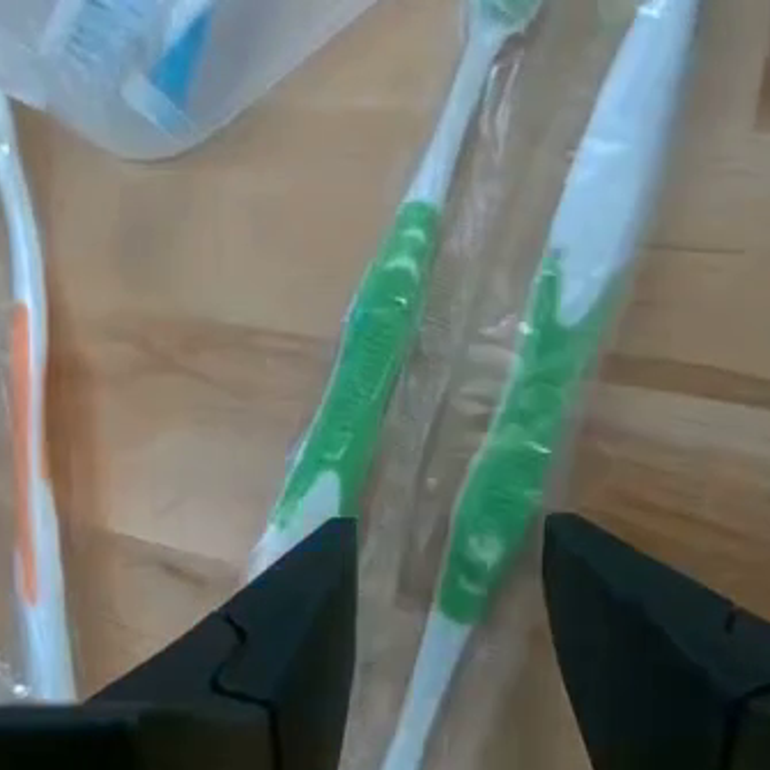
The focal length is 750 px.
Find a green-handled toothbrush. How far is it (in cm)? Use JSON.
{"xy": [322, 481], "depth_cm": 12.6}
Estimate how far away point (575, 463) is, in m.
0.119
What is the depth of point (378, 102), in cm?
14.1
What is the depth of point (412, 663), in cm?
12.0
